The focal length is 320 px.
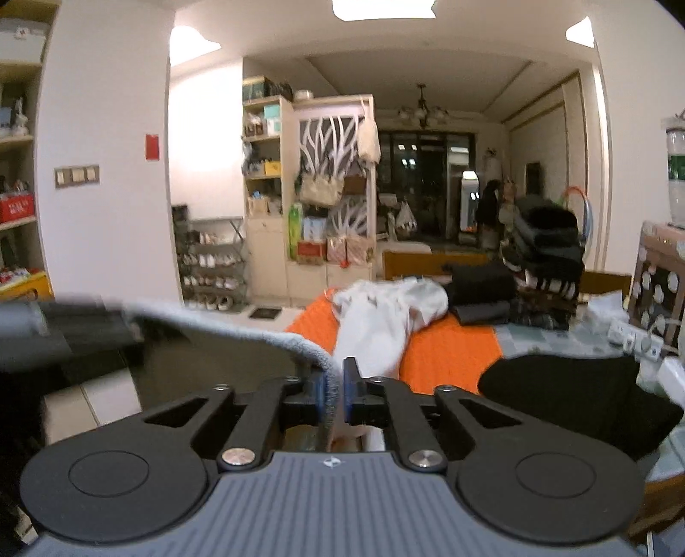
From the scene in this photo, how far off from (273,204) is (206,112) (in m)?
1.263

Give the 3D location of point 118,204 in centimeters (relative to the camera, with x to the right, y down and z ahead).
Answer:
(-109.0, -42.9, 131.6)

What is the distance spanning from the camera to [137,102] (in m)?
1.264

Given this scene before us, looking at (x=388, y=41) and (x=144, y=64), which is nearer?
(x=144, y=64)

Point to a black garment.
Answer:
(578, 386)

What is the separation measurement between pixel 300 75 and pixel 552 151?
10.711 feet

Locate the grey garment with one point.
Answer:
(240, 330)

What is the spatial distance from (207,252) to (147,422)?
3.214 m

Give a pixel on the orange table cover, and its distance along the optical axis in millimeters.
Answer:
[450, 356], 691 millimeters

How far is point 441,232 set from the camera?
566.9 cm

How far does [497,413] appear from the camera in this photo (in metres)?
0.075

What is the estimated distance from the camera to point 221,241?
3009mm

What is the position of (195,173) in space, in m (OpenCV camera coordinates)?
(-1.430, -1.203, 2.959)

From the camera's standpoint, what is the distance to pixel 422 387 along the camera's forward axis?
58.9 centimetres

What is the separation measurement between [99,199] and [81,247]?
24.9 cm

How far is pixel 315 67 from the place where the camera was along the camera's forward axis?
324.4 centimetres

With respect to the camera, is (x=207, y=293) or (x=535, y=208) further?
(x=207, y=293)

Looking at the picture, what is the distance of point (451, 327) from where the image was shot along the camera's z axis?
832mm

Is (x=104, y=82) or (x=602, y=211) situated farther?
(x=602, y=211)

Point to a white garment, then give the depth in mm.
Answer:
[385,313], 745 mm

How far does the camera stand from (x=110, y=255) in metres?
1.311
